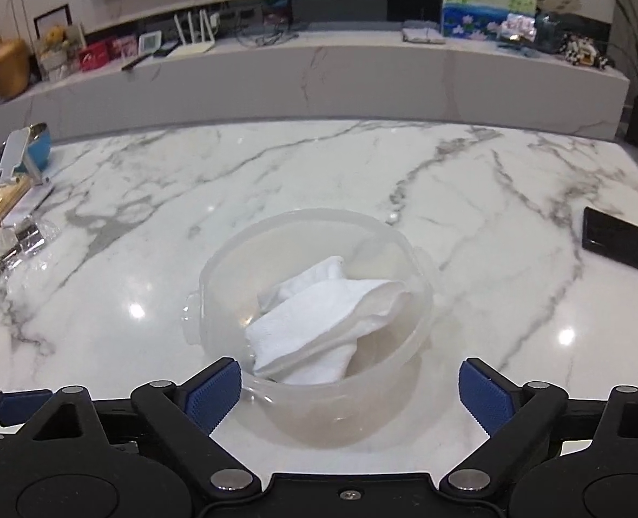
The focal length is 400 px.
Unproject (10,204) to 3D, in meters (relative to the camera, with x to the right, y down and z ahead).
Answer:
(-0.532, -0.095, 0.539)

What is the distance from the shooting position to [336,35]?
58.43 inches

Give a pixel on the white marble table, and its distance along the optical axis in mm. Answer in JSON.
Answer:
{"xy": [461, 205], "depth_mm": 446}

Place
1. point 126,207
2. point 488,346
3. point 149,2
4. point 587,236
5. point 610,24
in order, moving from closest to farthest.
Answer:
point 488,346
point 587,236
point 126,207
point 610,24
point 149,2

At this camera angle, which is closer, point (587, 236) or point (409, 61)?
point (587, 236)

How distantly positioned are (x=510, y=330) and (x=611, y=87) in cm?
154.3

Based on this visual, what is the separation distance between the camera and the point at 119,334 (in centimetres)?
35.1

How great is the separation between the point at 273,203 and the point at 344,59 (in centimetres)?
115.9

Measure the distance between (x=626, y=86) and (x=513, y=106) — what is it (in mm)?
530

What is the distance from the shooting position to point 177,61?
1.481m

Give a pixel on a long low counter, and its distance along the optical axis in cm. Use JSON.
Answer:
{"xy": [300, 77], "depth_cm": 147.7}

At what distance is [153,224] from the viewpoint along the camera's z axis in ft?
1.546

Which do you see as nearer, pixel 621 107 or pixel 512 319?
pixel 512 319

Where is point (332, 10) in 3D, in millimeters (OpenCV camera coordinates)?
(39, -1103, 1551)

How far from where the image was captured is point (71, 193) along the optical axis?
55.9 centimetres

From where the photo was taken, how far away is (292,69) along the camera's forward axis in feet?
4.785

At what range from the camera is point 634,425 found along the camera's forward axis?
0.215 feet

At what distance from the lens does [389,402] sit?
28.3 centimetres

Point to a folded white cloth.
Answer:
(321, 330)

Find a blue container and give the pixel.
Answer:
[31,148]

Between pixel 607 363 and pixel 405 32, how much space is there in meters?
1.535

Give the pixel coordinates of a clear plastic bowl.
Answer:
(397,336)
